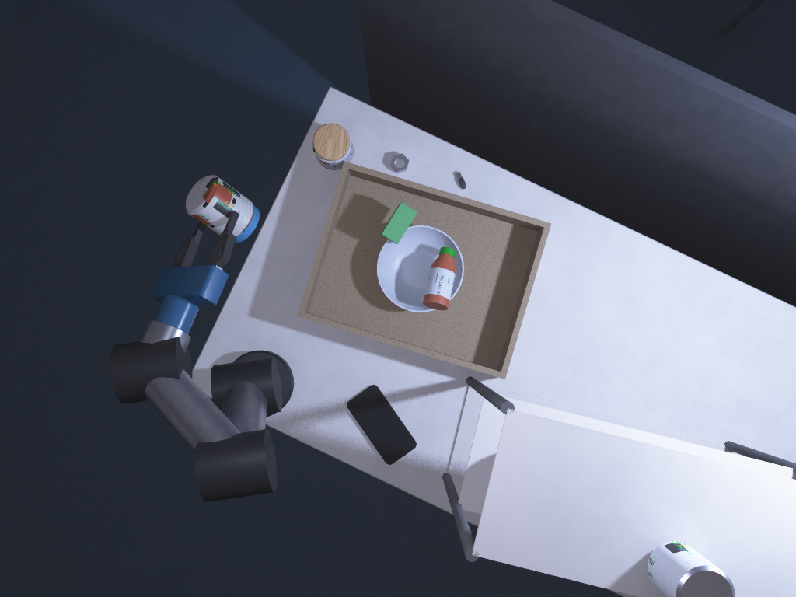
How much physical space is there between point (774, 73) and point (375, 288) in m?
1.57

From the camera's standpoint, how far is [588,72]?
146.4 cm

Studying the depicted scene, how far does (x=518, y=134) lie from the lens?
2.01 metres

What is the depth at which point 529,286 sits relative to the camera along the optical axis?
161.2 cm

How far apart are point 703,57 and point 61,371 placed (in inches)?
81.60

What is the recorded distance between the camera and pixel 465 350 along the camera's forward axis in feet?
5.51

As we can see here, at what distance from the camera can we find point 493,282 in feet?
5.53

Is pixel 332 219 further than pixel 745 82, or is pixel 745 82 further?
pixel 745 82

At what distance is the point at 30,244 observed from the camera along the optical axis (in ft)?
8.32

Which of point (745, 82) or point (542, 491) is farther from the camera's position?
point (745, 82)

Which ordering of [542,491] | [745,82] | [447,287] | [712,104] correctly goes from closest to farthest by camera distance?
[542,491] < [712,104] < [447,287] < [745,82]

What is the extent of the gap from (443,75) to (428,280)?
0.49 m

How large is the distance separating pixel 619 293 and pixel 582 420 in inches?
15.21

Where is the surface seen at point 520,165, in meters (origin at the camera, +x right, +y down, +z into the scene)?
(0.320, -0.348, 2.286)

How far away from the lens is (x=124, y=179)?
2542 mm

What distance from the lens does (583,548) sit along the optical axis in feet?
3.60

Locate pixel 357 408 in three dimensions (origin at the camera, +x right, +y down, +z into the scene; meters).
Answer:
(-0.078, 0.210, 1.671)

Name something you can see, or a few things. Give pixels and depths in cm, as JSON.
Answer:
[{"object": "phone", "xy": [382, 424], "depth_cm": 167.0}, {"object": "jar", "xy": [333, 146], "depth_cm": 160.0}]
